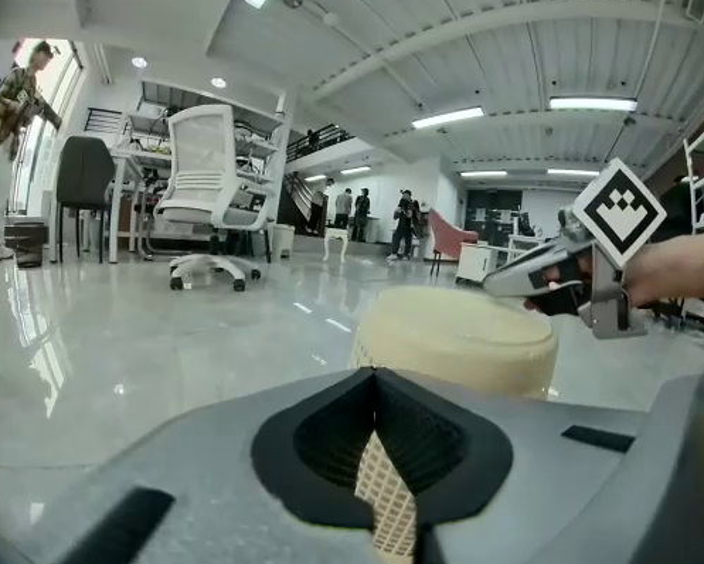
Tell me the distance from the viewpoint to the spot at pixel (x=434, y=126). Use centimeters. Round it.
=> It's about 333 cm away.
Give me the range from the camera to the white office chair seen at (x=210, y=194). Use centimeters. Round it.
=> The depth is 84 cm.
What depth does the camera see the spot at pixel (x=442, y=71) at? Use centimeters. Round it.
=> The spot at pixel (x=442, y=71) sits about 198 cm away.
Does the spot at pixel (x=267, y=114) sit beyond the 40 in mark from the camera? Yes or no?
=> yes
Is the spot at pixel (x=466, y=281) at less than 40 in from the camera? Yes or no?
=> no
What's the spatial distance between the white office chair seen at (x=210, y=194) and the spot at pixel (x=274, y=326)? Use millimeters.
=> Approximately 683 mm.
